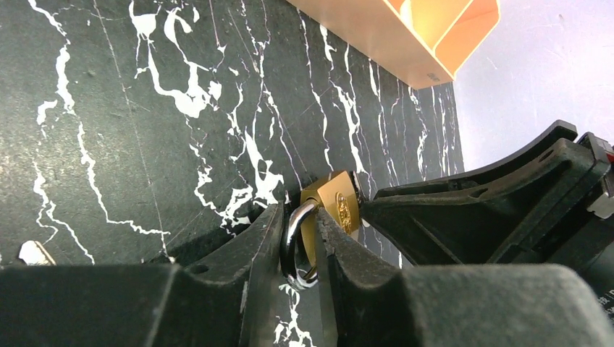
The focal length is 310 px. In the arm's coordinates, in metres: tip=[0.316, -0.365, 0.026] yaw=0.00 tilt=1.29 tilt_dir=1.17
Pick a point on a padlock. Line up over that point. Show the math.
Padlock: pixel (333, 193)
Where the gripper would land: (296, 213)
Error right in the picture ≈ 0.022 m
Error up in the picture ≈ 0.012 m
Picture right, in the arm's axes = (cos(yaw), sin(yaw)) = (cos(0.00), sin(0.00)) = (1.000, 0.000)
Picture up, in the arm's axes = (-sin(yaw), cos(yaw)) = (0.000, 1.000)
Move = error right × picture right + error up × picture up = 0.022 × (1.000, 0.000) + 0.012 × (0.000, 1.000) = (0.022, 0.012) m
Target = tip + move = (0.316, -0.365) + (0.022, 0.012) = (0.338, -0.353) m
Length of the move = √(0.022² + 0.012²) = 0.025 m
Lined up before moving (within 0.02 m)? 0.025 ≥ 0.02, so no
